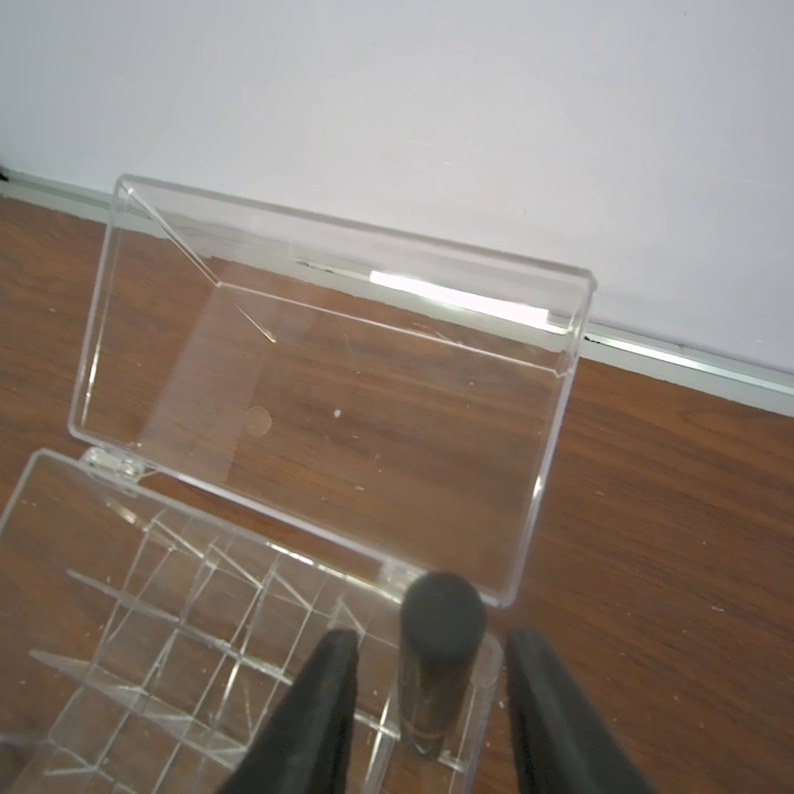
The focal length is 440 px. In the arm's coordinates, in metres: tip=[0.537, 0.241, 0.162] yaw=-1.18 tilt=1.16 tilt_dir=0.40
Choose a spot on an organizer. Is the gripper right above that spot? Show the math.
Organizer: pixel (326, 368)
Where the gripper would land: (413, 649)
Offset right in the image ~ -0.066 m
Offset up in the image ~ 0.200 m
Image right, in the arm's axes = (cos(yaw), sin(yaw)) = (cos(-1.18), sin(-1.18)) = (0.381, -0.925)
Image up, in the arm's axes = (-sin(yaw), cos(yaw)) = (0.925, 0.381)
Move = offset right * image right + offset up * image up = -0.066 * (0.381, -0.925) + 0.200 * (0.925, 0.381) = (0.160, 0.137) m
Goal = tip + move = (0.537, 0.241) + (0.160, 0.137) = (0.697, 0.378) m
Length of the move = sqrt(0.160**2 + 0.137**2) = 0.211 m
Lined up (within 0.02 m)? 0.211 >= 0.02, so no
